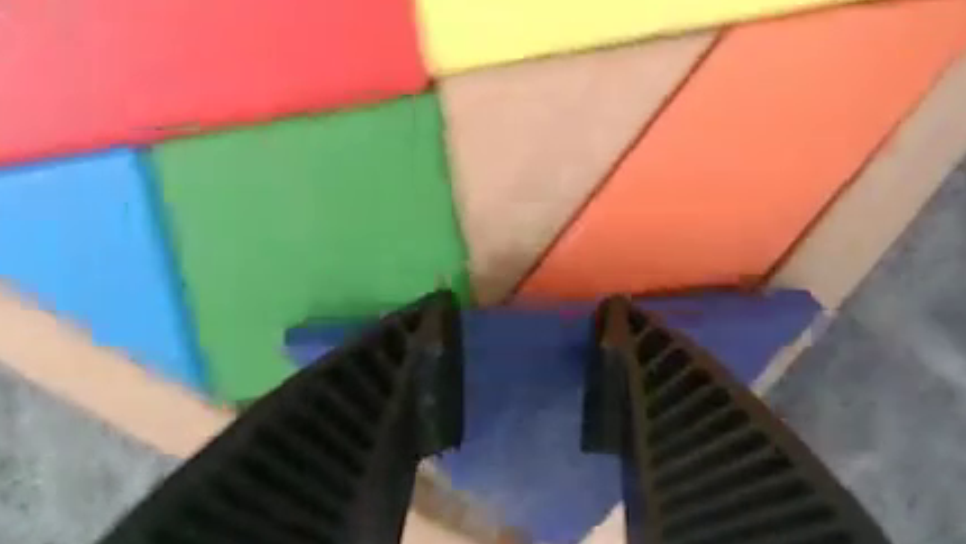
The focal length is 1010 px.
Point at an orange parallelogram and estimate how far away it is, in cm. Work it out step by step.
Position in the image: (749, 156)
Endpoints: (686, 81), (827, 206)
Size in pixels = sqrt((827 - 686)^2 + (206 - 81)^2) = 188 px
True size: about 2.5 cm
Depth = focal length * true size / size in pixels = 1010 * 2.5 / 188 = 13.4 cm
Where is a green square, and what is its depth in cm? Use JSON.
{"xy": [311, 221], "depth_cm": 12.5}
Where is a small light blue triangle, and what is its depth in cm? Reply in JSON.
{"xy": [41, 246], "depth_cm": 12.4}
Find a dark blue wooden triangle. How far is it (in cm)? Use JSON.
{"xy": [524, 439], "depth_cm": 13.6}
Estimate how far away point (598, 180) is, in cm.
12.7
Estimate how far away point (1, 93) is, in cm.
11.8
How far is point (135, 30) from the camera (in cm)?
11.7
